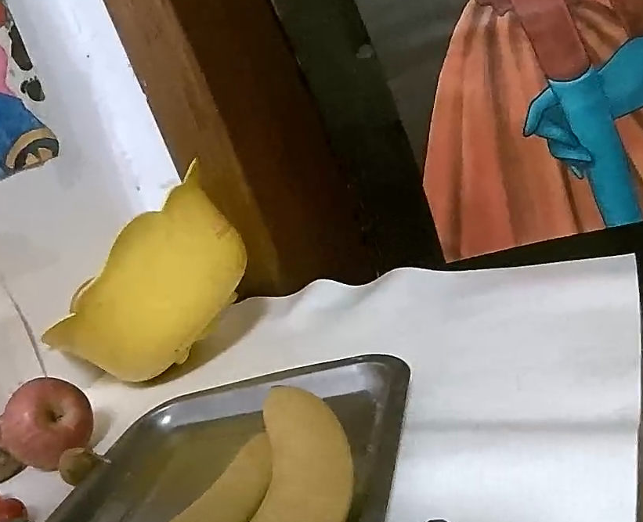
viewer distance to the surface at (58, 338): 17.5 inches
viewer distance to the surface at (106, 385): 21.2 inches
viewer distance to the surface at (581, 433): 9.8 inches
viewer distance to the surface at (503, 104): 29.7 inches
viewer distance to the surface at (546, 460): 9.4 inches
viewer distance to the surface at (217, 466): 13.1 inches
